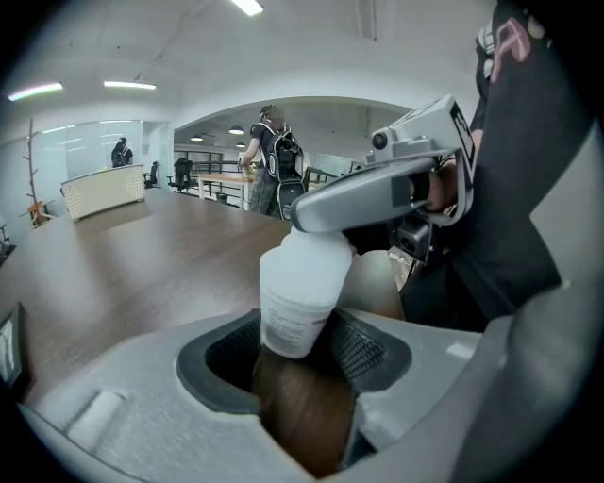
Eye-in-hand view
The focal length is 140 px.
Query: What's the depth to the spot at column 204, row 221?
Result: Approx. 29.1 centimetres
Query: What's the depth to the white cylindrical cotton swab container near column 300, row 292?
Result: Approx. 7.8 centimetres
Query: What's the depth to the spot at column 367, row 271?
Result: Approx. 21.0 centimetres
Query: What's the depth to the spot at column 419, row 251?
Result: Approx. 11.2 centimetres
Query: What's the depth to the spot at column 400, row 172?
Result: Approx. 7.2 centimetres
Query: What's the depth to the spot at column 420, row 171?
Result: Approx. 7.3 centimetres
